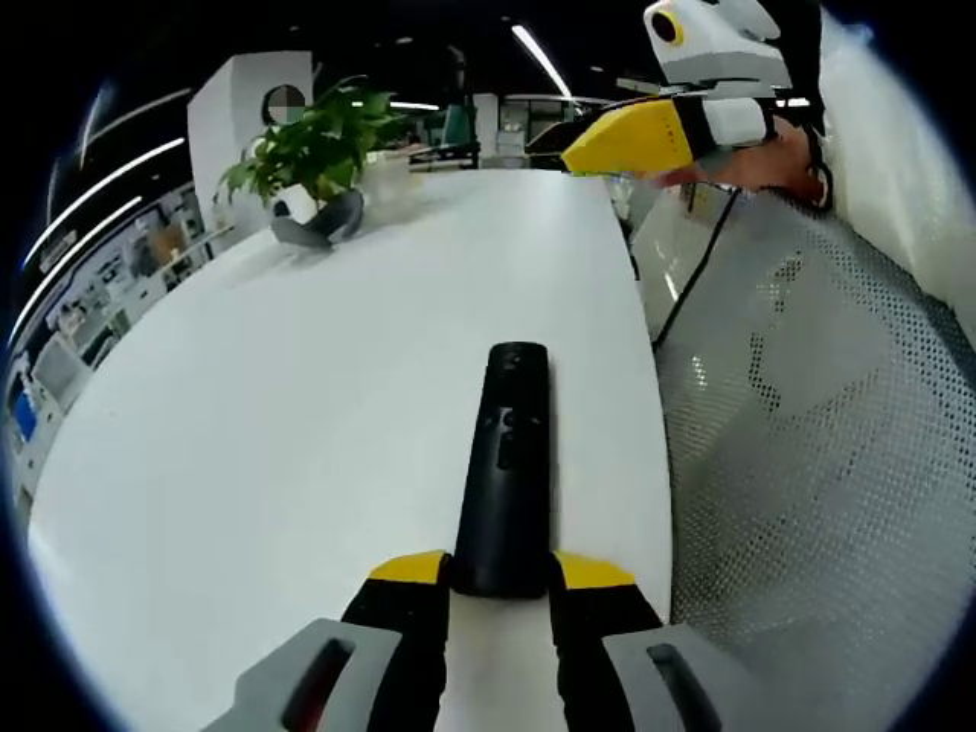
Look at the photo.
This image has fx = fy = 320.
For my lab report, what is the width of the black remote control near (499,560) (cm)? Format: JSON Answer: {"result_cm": 3.5}
